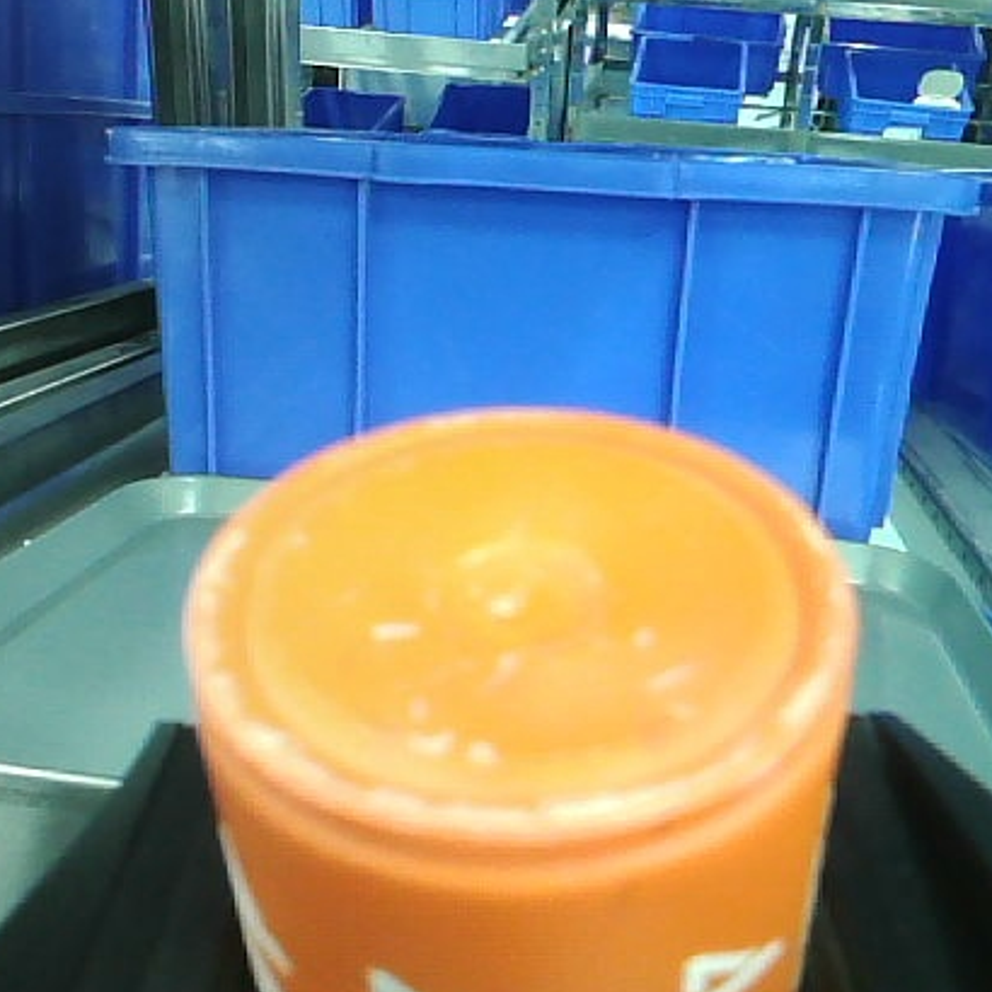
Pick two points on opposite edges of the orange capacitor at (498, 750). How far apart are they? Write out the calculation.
Physical size ≈ 4.1 cm
Endpoints: (202, 750), (840, 750)
Apparent size = 840 - 202 = 638 px
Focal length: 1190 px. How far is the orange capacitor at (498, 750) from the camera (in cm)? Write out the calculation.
Depth = focal length × physical size / apparent size = 1190 × 4.1 / 638 = 7.6 cm
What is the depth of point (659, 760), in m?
0.07
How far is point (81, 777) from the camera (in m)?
0.28
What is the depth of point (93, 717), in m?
0.37
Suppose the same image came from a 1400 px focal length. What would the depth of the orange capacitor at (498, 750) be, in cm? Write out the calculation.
Depth = focal length × physical size / apparent size = 1400 × 4.1 / 638 = 9.0 cm
